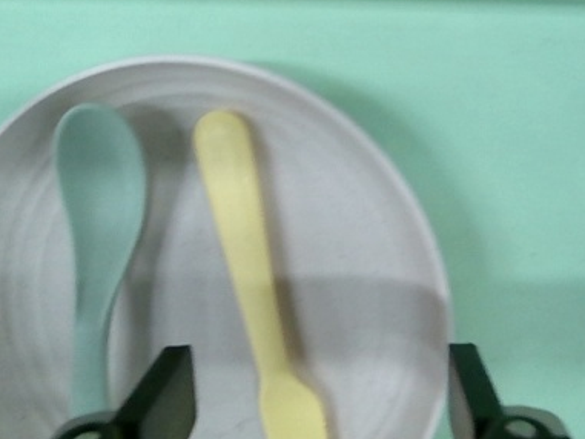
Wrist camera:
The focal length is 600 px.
Is the shortest distance from the plate located at 361,272 to the gripper's pointing ray greater than 2.9cm? (Y/N)
Answer: N
Along the gripper's pointing axis, does a displacement of 10cm bring the fingertips beyond the plane level with the spoon located at 102,172? (Y/N)
Answer: Y
Would the gripper's fingertips need to travel 20cm or less in a straight line to reach the fork located at 292,416? (Y/N)
Answer: Y
Which side is the spoon located at 102,172 on compared to the plate located at 361,272 in the image, right or left?
Answer: left
Is the spoon located at 102,172 down or up from the plate located at 361,272, going by the image?
Answer: up
